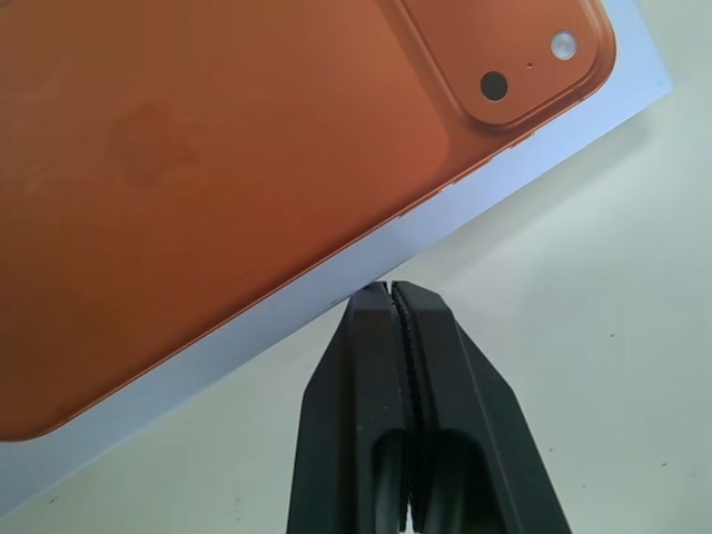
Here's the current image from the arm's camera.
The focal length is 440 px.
> What depth would a depth sensor at the camera report for the spot at (292, 195)? Answer in a sentence.
It's about 99 millimeters away.
> Tell me the distance from the viewpoint to the spot at (582, 56). Tell me briefly.
Looks like 91 millimeters.
> Find out if the spot at (432, 107) is farther than 60 millimeters from the camera
Answer yes or no.
Yes.
> The spot at (603, 69) — depth? Answer in a sentence.
It's 92 millimeters away.
> In this picture, how far from the camera is the spot at (441, 160)? Tell me briefly.
Maybe 100 millimeters.
> does the spot at (565, 76) sit further than 200 millimeters away from the lens
Answer yes or no.
No.
